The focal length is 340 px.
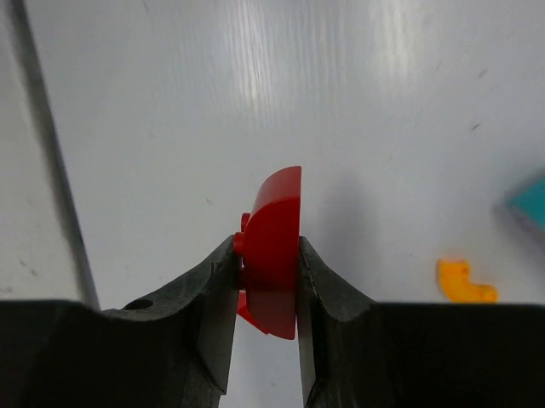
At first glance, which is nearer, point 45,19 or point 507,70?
point 507,70

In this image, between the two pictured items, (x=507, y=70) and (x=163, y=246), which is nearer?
(x=507, y=70)

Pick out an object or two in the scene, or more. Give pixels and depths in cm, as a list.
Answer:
- curved red lego [277, 212]: 11.5 cm
- orange curved lego [464, 283]: 18.9 cm
- tabletop [170, 102]: 20.5 cm
- cyan lego [528, 208]: 17.1 cm

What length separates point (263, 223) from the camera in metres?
0.116

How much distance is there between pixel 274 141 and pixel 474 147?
4.28 inches

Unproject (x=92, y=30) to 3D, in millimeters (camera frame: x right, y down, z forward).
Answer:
(-115, -106, 204)

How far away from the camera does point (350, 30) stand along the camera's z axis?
17.5 centimetres

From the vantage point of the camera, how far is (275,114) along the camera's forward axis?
0.193 meters

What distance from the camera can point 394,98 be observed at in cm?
17.8

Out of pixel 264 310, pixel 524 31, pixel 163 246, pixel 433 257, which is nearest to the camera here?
pixel 264 310

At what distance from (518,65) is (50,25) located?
10.63 inches

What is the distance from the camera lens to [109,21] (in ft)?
0.659

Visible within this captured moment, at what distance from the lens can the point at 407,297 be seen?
204mm

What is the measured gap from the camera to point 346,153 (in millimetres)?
190

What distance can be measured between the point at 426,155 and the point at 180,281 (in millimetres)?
147

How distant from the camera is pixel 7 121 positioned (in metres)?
0.227

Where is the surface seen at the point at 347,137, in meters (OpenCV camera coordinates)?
(0.038, -0.037, 0.188)

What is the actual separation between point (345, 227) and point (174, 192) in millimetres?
112
